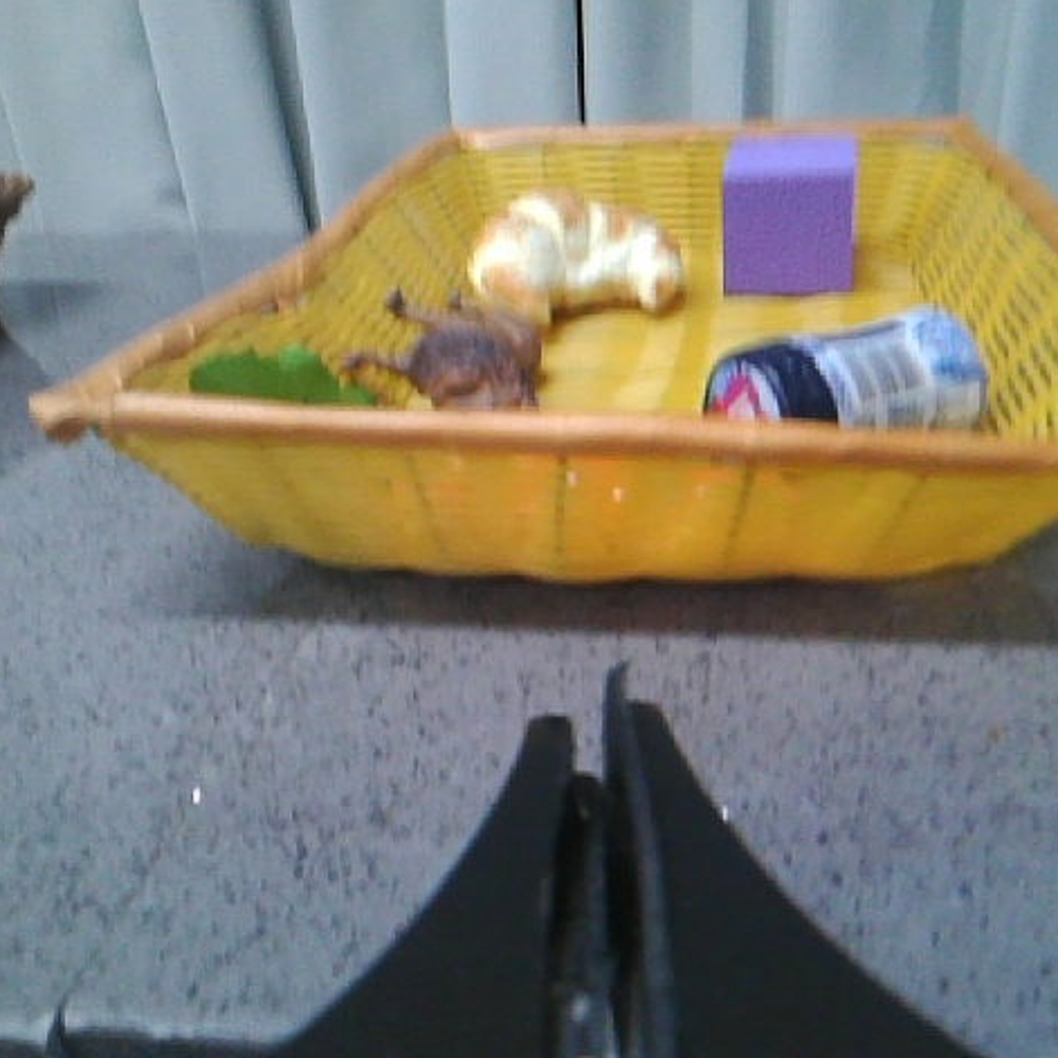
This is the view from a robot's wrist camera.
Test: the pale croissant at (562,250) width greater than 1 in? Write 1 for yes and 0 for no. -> 1
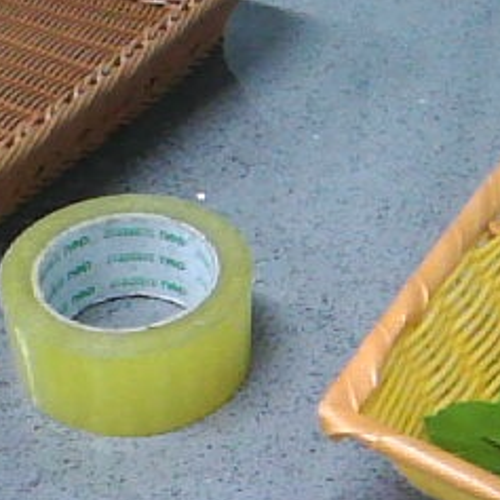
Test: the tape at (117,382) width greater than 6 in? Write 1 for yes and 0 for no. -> 0
